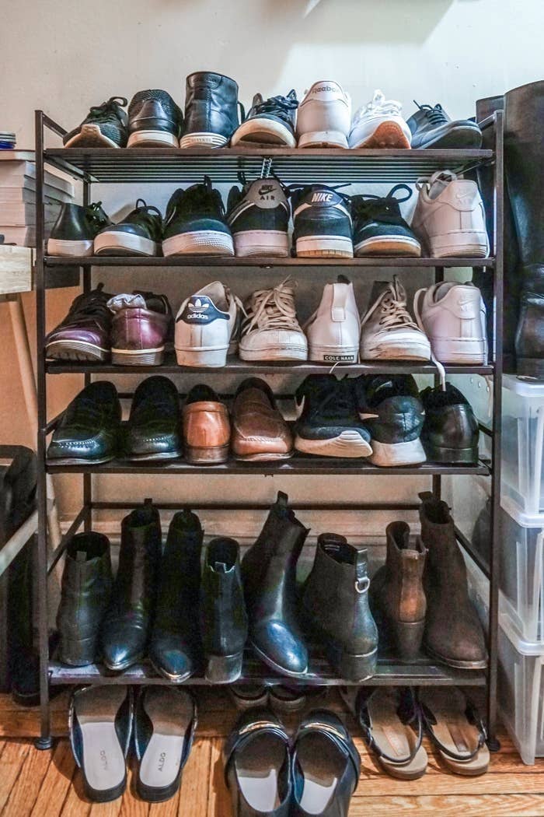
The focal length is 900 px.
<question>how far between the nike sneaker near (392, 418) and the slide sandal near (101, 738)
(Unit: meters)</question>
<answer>0.63 m</answer>
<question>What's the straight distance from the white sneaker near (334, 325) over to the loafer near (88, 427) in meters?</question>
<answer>0.40 m</answer>
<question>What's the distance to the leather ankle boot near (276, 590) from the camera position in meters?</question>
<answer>1.38 m</answer>
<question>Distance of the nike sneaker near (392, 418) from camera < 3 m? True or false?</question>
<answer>true</answer>
